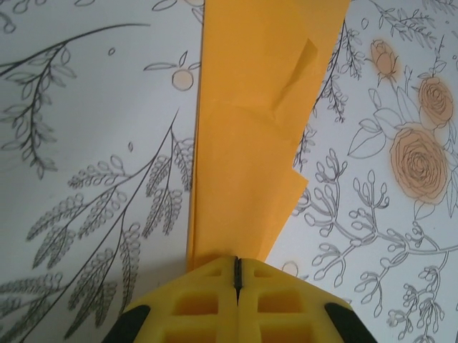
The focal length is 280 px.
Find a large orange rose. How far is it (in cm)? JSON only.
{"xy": [418, 161], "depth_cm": 13.8}
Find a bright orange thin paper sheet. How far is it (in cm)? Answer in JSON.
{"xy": [268, 48], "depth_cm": 11.6}
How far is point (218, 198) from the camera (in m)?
0.098
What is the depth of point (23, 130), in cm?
8.3
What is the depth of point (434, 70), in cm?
15.4
